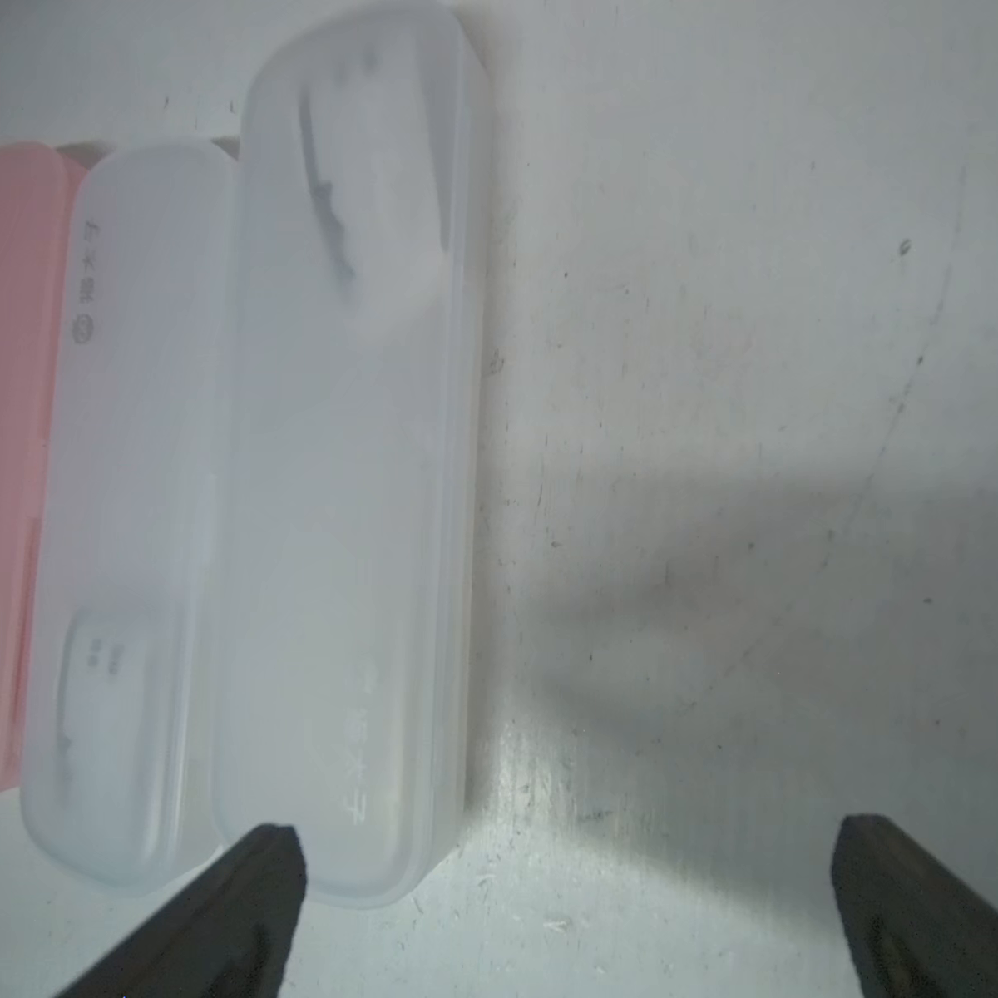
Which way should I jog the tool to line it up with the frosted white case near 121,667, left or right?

Left

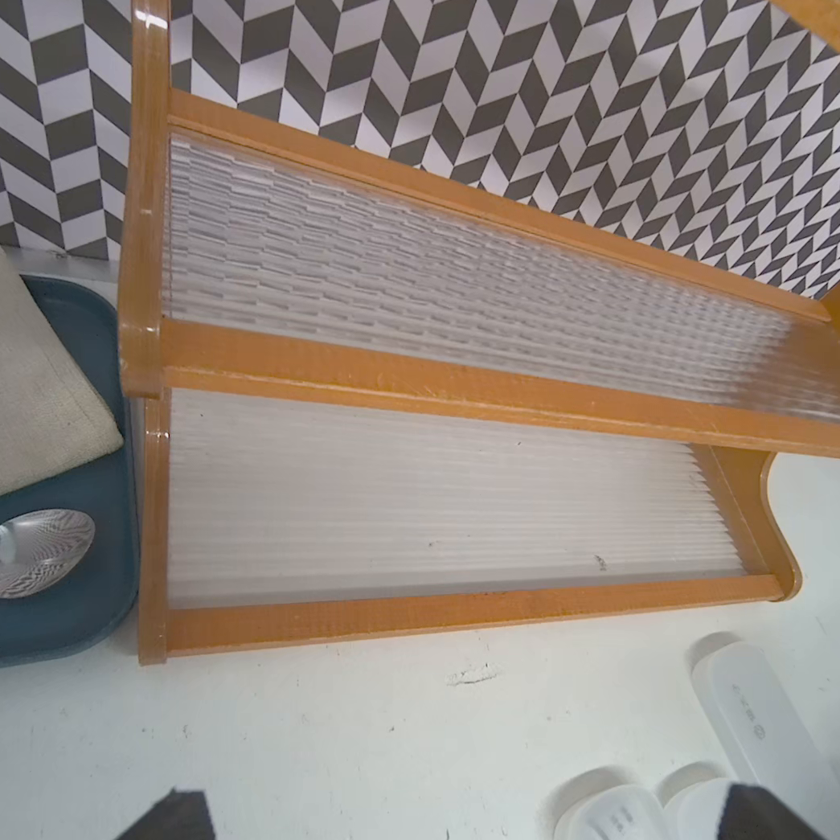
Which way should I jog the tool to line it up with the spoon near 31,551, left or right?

Left

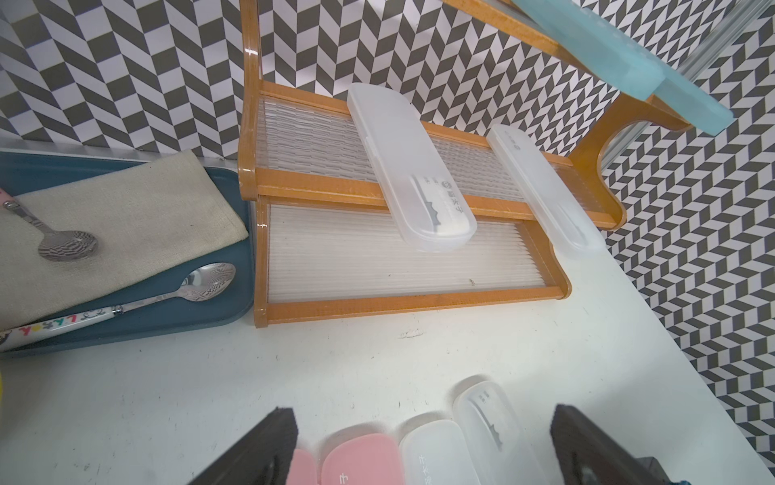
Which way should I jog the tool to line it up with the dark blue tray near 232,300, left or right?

Left

